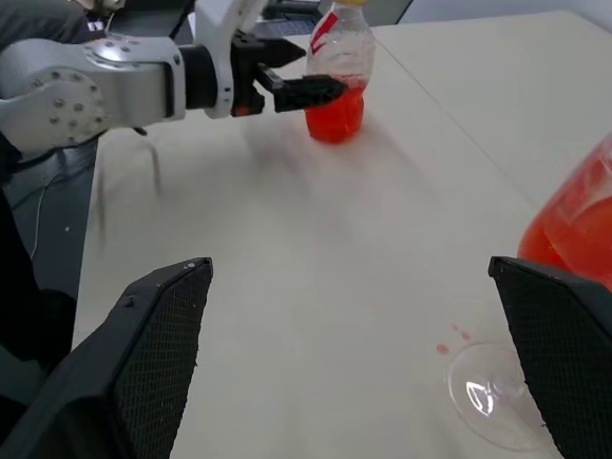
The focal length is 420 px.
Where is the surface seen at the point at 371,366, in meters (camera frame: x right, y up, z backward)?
(0.043, -0.089, -0.269)

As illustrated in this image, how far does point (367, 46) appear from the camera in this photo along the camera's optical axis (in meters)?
0.384

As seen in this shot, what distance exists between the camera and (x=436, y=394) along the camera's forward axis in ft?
0.847

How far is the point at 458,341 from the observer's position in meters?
0.284

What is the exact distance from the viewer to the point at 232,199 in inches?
14.74

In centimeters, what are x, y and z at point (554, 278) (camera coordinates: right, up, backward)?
(4.8, -0.9, -7.9)

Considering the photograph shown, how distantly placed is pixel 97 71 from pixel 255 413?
0.247 metres

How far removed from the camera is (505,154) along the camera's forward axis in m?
0.446

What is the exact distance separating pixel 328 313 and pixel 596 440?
0.234 metres

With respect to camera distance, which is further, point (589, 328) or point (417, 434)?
point (417, 434)

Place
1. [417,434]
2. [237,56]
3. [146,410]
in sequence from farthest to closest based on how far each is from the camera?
[237,56], [417,434], [146,410]

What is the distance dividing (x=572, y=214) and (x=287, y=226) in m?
0.227

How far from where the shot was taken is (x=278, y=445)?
23.4 cm

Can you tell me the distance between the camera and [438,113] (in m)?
0.495

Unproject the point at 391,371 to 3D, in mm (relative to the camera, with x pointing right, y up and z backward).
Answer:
(56, -92, -267)

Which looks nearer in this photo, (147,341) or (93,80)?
(147,341)

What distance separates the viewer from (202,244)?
1.110 ft

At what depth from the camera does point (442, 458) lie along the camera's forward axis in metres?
0.233

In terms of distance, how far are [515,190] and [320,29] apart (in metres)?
0.244

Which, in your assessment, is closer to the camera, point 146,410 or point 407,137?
point 146,410

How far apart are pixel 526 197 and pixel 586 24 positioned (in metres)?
0.533

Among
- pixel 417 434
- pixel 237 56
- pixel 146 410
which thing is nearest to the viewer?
pixel 146 410

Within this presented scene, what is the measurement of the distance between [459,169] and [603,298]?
37.5 cm
